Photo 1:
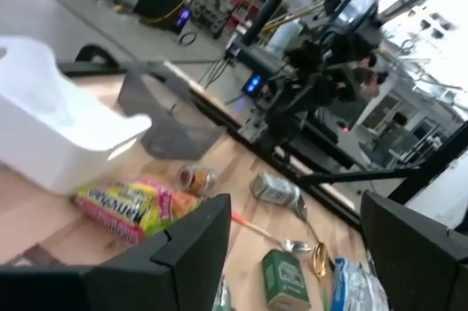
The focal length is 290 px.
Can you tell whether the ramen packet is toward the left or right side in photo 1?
Left.

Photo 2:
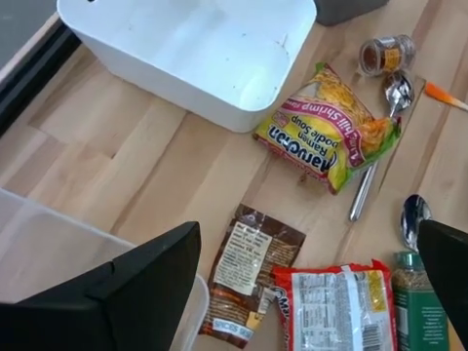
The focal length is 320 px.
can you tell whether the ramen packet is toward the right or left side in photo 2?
Right.

